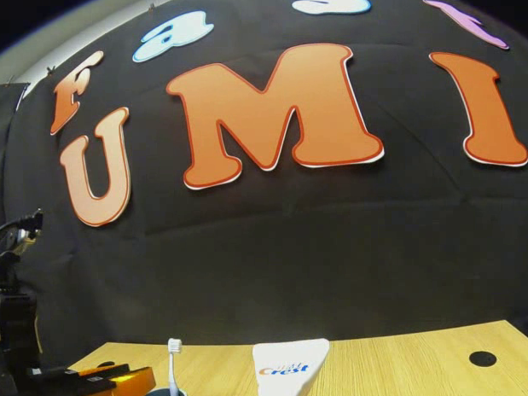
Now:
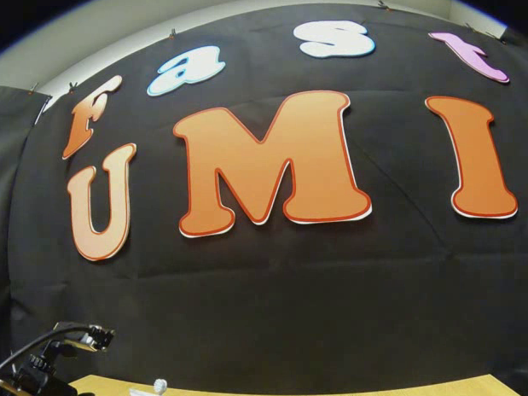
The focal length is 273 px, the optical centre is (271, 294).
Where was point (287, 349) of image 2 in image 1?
[306, 296]
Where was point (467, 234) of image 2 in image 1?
[481, 179]
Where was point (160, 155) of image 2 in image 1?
[155, 114]
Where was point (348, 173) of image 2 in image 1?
[357, 118]
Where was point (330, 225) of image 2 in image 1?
[342, 168]
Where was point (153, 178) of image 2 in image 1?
[151, 137]
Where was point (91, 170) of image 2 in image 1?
[83, 139]
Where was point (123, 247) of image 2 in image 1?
[126, 208]
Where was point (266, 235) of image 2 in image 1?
[276, 181]
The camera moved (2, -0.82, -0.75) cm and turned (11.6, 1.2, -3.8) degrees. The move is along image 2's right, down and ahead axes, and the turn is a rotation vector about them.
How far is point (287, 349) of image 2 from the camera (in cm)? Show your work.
In image 1: (306, 296)
Lens distortion: too large to triangulate
Estimated depth ≈ 53.1 cm
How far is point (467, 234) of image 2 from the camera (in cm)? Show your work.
In image 1: (481, 179)
Lens distortion: too large to triangulate
Estimated depth ≈ 38.4 cm
